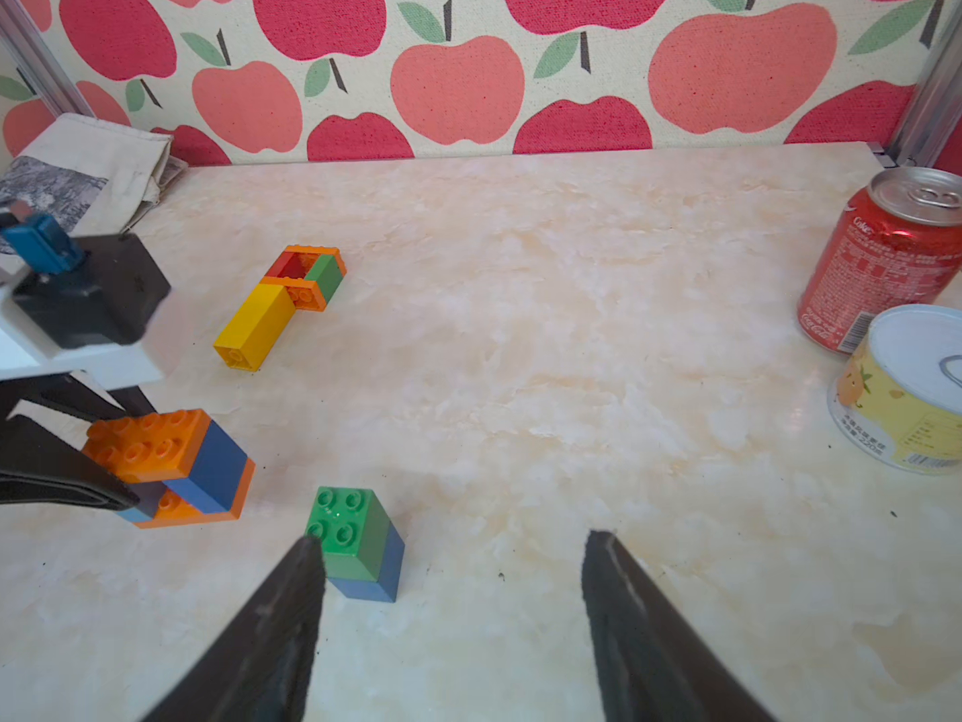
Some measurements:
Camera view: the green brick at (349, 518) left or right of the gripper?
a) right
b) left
b
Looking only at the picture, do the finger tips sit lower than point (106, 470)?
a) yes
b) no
a
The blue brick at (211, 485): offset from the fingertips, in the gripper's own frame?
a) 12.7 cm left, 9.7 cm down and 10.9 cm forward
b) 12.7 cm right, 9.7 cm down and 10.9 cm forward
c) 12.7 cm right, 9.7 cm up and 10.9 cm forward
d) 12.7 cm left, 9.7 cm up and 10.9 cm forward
a
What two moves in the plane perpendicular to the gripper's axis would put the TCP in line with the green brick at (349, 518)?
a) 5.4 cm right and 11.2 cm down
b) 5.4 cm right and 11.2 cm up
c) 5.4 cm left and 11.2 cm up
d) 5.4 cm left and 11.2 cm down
d
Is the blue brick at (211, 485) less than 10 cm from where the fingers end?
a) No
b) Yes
a
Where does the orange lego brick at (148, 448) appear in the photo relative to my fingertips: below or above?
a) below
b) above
b
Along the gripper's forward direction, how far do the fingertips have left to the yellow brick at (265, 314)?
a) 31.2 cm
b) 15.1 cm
a
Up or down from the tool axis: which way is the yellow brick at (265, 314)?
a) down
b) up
a
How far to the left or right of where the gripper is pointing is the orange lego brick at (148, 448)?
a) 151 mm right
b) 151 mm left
b
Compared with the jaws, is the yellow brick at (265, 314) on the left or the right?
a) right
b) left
b
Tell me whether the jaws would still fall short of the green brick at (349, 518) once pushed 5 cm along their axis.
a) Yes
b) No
a
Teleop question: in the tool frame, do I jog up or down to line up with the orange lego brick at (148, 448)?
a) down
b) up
a
